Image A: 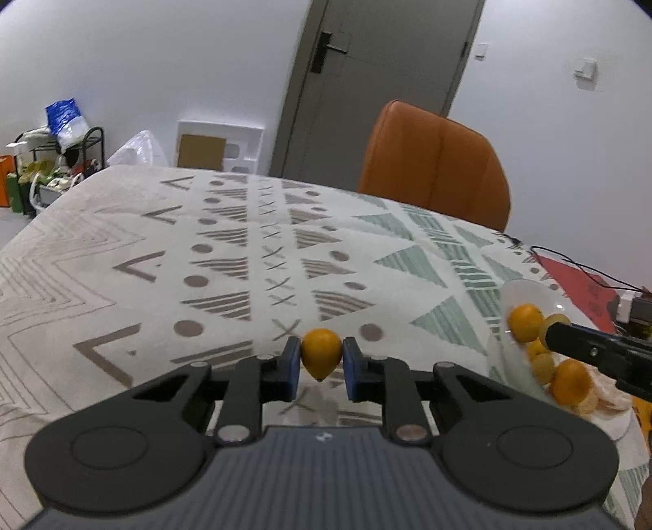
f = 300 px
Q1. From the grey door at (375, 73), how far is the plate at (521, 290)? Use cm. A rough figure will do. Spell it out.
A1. one hundred forty-six centimetres

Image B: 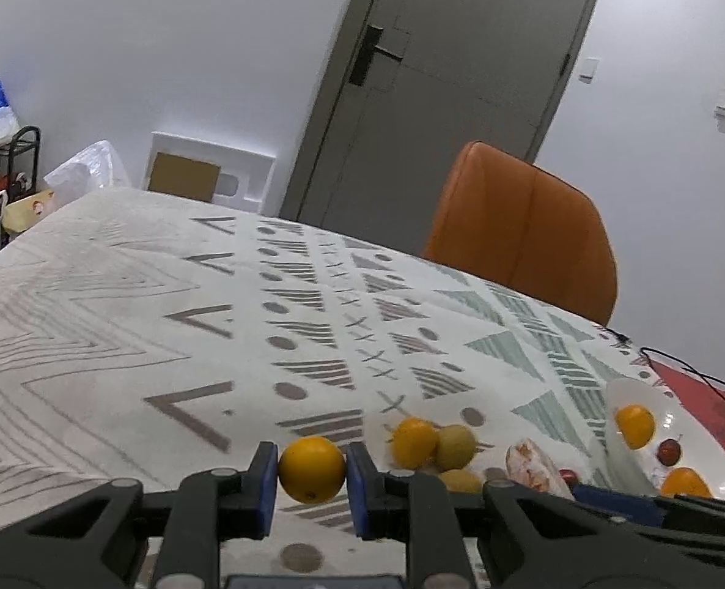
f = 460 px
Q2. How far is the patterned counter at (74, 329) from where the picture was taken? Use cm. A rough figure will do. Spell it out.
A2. twenty-two centimetres

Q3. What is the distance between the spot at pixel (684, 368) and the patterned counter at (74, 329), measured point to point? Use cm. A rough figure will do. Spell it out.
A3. ninety centimetres

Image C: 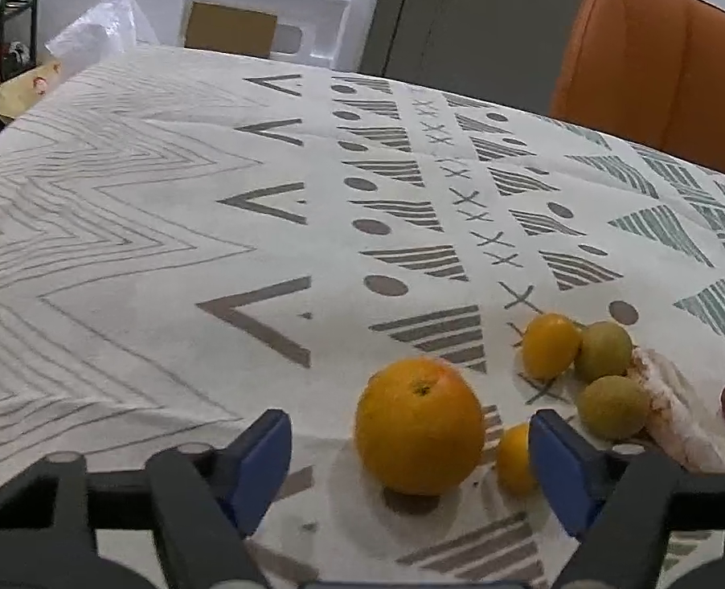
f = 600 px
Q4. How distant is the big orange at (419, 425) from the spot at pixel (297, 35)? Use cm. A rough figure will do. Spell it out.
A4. one hundred fifty-seven centimetres

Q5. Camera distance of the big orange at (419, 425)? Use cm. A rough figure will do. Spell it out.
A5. seventeen centimetres

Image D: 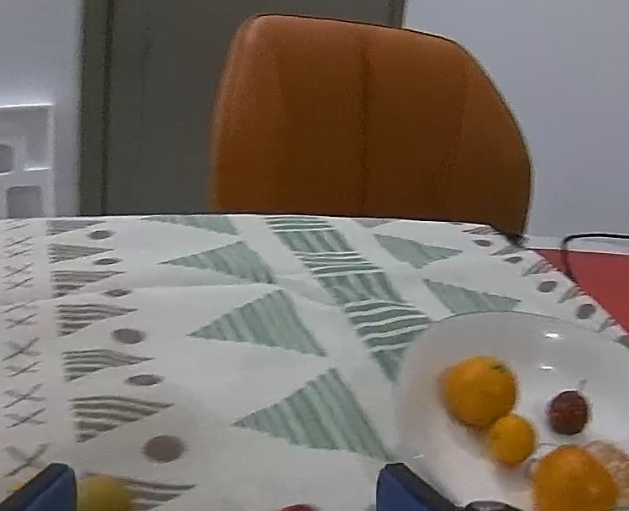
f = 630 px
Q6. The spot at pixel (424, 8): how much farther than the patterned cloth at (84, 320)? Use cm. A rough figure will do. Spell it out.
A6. one hundred twenty-eight centimetres

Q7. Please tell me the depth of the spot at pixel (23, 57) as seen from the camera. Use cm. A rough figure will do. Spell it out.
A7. one hundred forty-four centimetres

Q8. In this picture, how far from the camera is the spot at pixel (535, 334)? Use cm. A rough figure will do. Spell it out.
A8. thirty-seven centimetres

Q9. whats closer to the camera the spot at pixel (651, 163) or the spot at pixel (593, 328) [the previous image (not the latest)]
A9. the spot at pixel (593, 328)

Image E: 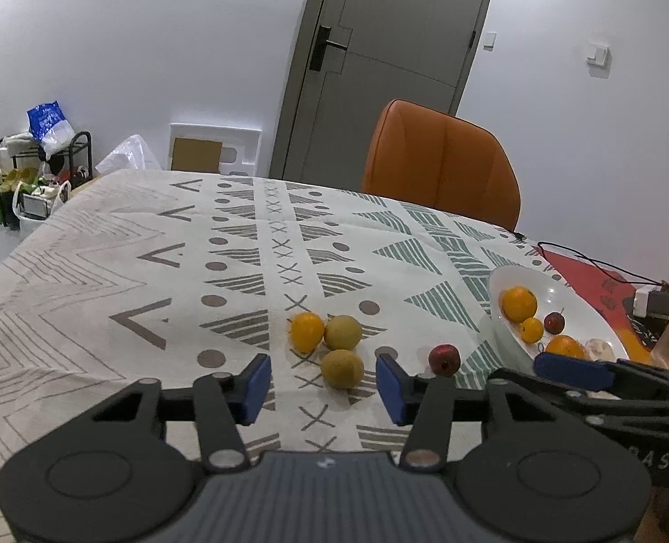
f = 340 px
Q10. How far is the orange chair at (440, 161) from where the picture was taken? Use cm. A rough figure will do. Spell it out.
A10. seventy-eight centimetres

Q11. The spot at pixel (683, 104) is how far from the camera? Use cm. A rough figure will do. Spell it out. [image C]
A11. seventy-four centimetres

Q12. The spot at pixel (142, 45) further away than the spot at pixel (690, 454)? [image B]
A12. yes

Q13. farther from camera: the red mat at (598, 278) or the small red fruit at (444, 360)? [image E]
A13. the red mat

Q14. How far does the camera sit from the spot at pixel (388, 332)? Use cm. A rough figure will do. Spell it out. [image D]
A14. thirty-nine centimetres

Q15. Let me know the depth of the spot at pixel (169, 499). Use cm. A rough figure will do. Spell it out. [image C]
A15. eight centimetres

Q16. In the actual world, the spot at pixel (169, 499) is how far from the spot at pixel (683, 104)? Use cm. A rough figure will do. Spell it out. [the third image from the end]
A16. eighty-eight centimetres

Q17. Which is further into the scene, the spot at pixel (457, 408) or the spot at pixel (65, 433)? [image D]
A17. the spot at pixel (457, 408)

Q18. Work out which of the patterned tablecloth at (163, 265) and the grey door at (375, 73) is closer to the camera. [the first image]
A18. the patterned tablecloth

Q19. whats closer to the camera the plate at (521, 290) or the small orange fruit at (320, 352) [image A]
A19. the small orange fruit

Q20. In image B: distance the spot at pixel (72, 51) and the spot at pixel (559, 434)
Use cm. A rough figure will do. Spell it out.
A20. one hundred eighty-one centimetres

